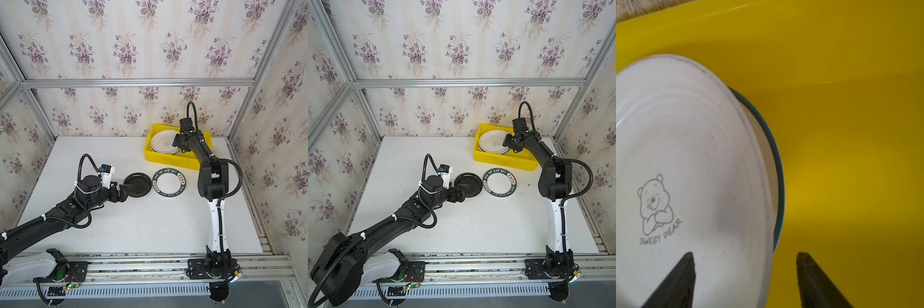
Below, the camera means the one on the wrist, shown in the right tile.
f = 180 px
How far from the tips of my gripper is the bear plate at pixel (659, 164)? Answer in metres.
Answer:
0.091 m.
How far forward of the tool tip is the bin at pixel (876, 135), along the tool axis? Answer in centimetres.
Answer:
9.0 cm.
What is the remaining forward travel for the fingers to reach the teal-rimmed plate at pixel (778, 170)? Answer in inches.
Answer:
1.7 in.
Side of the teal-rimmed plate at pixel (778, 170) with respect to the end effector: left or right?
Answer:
Right.
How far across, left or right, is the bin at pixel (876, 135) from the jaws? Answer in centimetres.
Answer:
Right: 11.9 cm.
